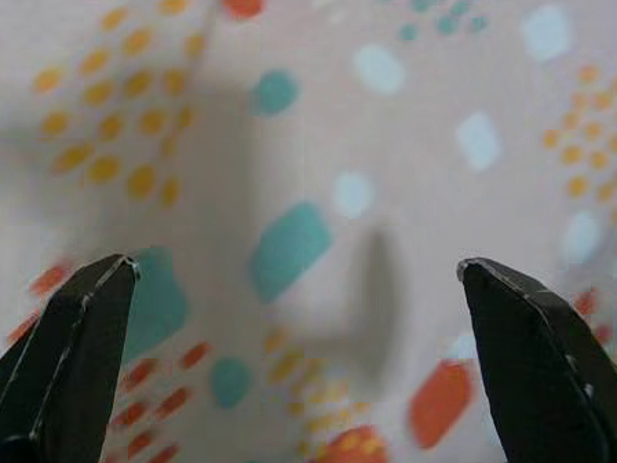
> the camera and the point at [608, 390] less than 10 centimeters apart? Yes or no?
yes
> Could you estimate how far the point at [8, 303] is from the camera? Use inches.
4.6
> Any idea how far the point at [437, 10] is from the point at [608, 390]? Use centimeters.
12.6
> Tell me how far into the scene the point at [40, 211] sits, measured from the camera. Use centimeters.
12.0
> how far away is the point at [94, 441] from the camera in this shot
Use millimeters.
85
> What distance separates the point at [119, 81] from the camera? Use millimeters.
126
